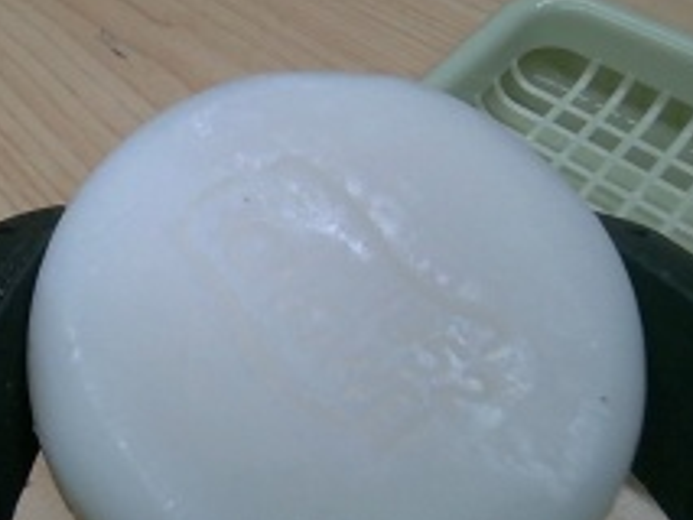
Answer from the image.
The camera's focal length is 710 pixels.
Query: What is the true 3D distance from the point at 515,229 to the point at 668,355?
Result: about 2.2 centimeters
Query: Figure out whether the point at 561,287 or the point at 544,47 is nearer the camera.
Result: the point at 561,287
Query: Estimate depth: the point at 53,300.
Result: about 7.1 centimeters
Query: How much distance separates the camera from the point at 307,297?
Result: about 7.0 centimeters
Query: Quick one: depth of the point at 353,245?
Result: about 7.3 centimeters
